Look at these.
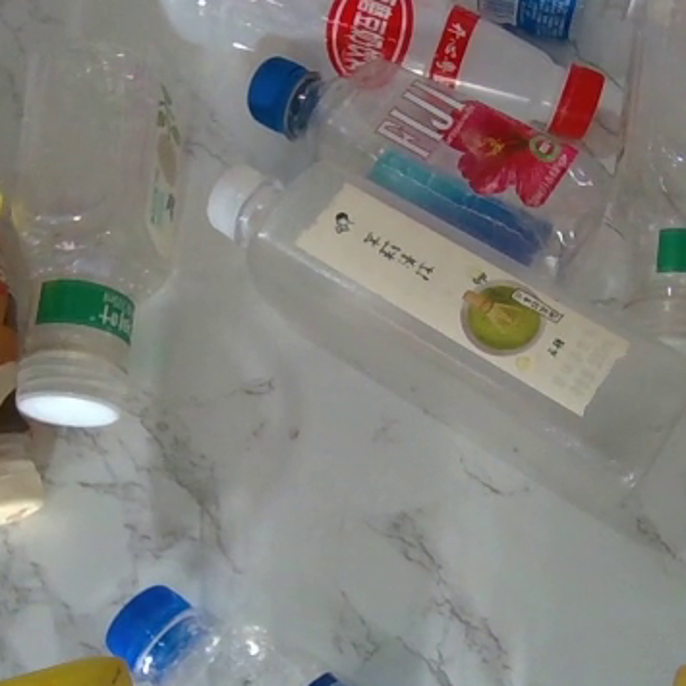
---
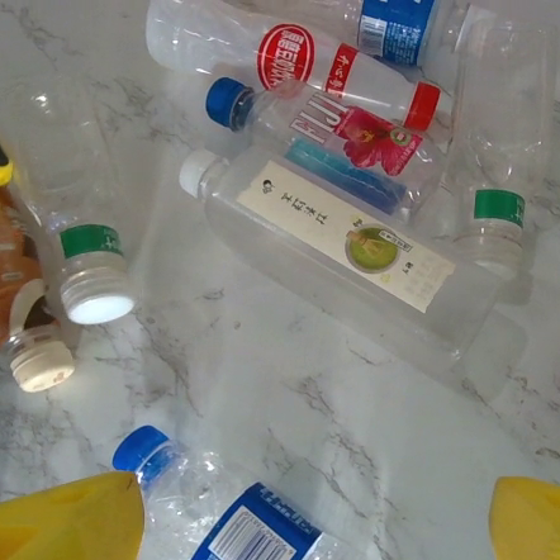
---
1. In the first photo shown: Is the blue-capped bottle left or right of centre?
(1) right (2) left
(1) right
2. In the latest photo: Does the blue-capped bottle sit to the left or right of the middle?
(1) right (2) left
(1) right
